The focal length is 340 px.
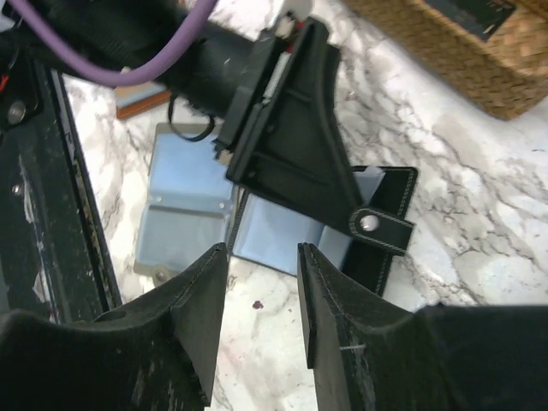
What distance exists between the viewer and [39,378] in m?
0.039

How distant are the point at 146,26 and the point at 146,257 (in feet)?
0.736

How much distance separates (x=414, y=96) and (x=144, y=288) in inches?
12.38

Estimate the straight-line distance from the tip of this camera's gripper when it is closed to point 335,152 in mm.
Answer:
75

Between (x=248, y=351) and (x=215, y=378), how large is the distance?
0.136ft

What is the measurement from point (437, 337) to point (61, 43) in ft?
0.733

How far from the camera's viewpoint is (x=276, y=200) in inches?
7.98

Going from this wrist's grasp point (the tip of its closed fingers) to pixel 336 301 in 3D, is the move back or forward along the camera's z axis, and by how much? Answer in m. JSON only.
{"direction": "back", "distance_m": 0.066}

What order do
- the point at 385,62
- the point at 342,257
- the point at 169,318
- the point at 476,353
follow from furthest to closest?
1. the point at 385,62
2. the point at 342,257
3. the point at 169,318
4. the point at 476,353

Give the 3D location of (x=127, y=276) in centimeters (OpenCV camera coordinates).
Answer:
(-15.6, 7.2, 34.9)

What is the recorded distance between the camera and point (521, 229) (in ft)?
0.818

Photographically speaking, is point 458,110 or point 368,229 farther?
point 458,110

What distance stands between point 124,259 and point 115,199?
67 millimetres

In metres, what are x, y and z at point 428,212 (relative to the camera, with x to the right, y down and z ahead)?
(0.123, 0.004, 0.271)

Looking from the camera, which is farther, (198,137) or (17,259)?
(17,259)

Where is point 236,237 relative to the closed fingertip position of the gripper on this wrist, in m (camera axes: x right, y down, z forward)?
(-0.030, 0.007, 0.154)

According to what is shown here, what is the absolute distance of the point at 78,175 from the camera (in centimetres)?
39.3

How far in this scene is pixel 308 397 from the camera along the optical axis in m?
0.278

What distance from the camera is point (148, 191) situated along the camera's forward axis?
34.8 centimetres

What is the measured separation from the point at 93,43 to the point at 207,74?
62 millimetres

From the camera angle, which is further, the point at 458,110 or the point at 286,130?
the point at 458,110

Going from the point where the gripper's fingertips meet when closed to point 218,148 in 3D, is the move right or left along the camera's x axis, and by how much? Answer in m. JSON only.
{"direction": "left", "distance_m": 0.029}

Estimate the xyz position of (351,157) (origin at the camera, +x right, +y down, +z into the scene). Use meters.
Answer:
(0.066, -0.044, 0.296)

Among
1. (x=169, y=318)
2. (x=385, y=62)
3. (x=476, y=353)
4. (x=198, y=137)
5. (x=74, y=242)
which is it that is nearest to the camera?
(x=476, y=353)

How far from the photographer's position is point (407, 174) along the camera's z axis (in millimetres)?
229

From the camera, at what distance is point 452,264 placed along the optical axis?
26.0 centimetres

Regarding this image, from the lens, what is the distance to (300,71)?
179 millimetres
